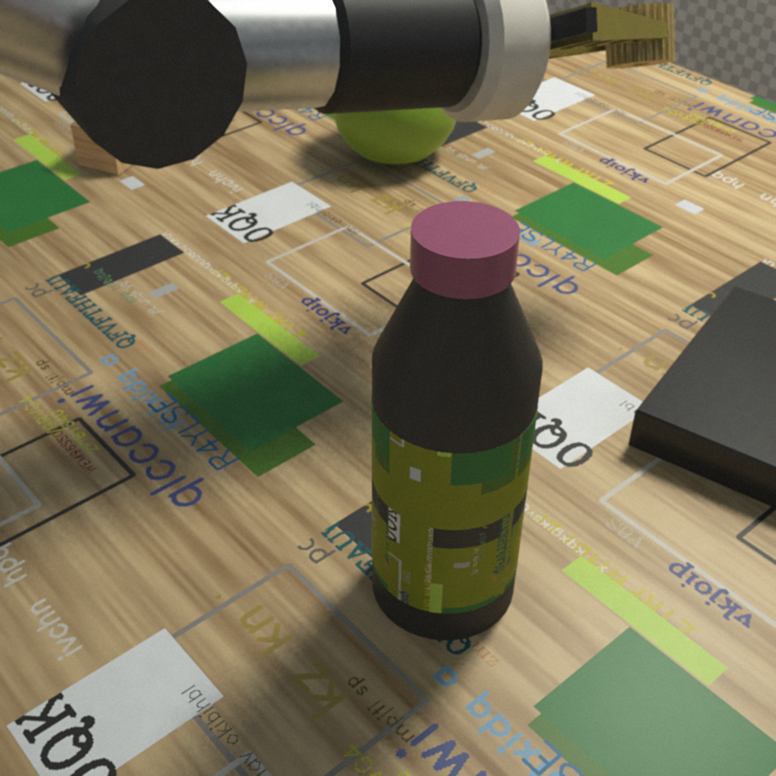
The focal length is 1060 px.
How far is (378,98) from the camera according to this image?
1.303 feet

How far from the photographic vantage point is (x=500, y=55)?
0.40m

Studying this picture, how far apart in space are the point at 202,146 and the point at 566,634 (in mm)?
211

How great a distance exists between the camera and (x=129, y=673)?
357mm

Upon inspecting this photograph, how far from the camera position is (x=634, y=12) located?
44.9 cm

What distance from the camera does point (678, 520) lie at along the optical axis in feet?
1.35

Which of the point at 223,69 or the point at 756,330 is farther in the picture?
the point at 756,330

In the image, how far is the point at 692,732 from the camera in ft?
1.12

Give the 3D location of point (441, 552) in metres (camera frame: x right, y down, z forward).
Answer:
(0.017, 0.052, 0.339)

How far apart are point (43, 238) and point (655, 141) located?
0.37m

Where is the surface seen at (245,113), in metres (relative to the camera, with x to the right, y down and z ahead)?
(-0.091, -0.176, 0.681)

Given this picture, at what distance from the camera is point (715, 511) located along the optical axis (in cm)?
41.7

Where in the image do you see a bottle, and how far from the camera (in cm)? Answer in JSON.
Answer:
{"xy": [452, 427], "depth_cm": 30.5}

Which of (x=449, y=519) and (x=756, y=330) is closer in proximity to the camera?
(x=449, y=519)

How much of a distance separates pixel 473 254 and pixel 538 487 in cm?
16.6

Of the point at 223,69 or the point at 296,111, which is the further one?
the point at 296,111

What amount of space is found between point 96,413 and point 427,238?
22.4cm

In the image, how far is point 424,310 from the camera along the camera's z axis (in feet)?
0.98
